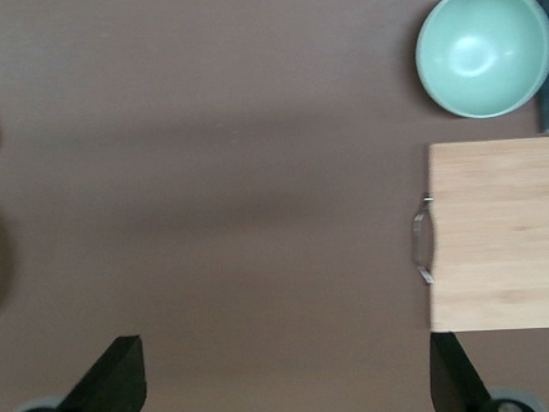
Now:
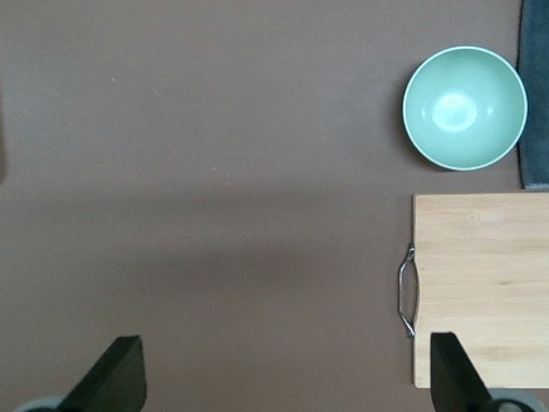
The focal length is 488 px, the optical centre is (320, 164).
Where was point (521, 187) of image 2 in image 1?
[541, 131]
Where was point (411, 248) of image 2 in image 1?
[426, 197]
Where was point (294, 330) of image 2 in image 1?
[311, 284]
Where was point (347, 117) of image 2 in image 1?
[357, 65]
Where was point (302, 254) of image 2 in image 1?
[315, 208]
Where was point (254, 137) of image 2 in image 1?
[260, 90]
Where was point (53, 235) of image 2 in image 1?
[58, 201]
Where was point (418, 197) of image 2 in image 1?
[434, 146]
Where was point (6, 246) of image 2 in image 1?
[12, 215]
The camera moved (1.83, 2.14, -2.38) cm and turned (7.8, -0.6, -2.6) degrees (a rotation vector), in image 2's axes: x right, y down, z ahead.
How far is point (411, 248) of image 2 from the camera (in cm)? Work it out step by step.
In image 1: (426, 197)
Lens distortion: small
With the camera's turn undone = (426, 197) rotated by (-7.8, 0.6, 2.6) degrees = (430, 270)
Shift in y = 270 - 248 = 22 px
Pixels from centre = 270 - 164 = 106 px
Depth = (focal length * move down - pixels from centre * move ahead) / shift = (488 * 2.14 - 106 * (-2.38)) / 22 = (1044.32 - (-252.28)) / 22 = 1296.6 / 22 = 58.9 cm
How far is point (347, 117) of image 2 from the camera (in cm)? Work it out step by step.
In image 1: (357, 65)
Lens distortion: small
With the camera's turn undone = (357, 65) rotated by (-7.8, 0.6, 2.6) degrees = (364, 134)
Shift in x = 364 - 347 = 17 px
Pixels from centre = 364 - 320 = 44 px
Depth = (focal length * move right - pixels from centre * move ahead) / shift = (488 * 1.83 - 44 * (-2.38)) / 17 = (893.04 - (-104.72)) / 17 = 997.76 / 17 = 58.7 cm
